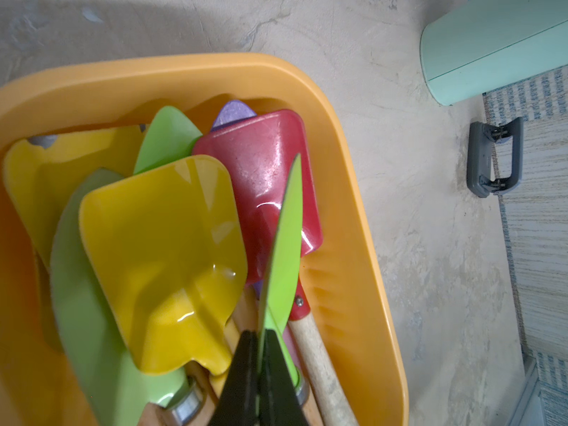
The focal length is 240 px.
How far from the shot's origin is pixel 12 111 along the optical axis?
6.0 cm

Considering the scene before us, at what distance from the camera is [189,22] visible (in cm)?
14.8

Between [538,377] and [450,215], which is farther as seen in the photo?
[538,377]

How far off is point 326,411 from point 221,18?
9.93 inches

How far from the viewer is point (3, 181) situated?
0.220ft

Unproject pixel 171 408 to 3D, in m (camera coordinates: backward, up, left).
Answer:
(-0.104, -0.082, 0.051)

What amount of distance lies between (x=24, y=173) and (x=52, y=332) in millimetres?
53

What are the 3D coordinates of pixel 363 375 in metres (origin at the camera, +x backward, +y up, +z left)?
(-0.181, -0.109, -0.055)

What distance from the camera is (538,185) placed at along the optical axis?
472mm

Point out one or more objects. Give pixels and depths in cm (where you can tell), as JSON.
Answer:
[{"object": "yellow shovel", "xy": [166, 251]}, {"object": "green shovel", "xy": [283, 235]}, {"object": "storage box", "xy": [361, 235], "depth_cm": 14.8}]

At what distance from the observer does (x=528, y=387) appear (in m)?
0.521

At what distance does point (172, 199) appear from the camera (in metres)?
0.097

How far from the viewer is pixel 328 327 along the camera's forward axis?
0.193m

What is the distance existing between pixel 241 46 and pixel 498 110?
0.531 meters

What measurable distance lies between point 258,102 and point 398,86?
23.5 cm

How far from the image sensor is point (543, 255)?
19.51 inches

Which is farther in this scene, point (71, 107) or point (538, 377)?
point (538, 377)

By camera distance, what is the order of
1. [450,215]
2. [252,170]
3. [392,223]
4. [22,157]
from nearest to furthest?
[22,157]
[252,170]
[392,223]
[450,215]
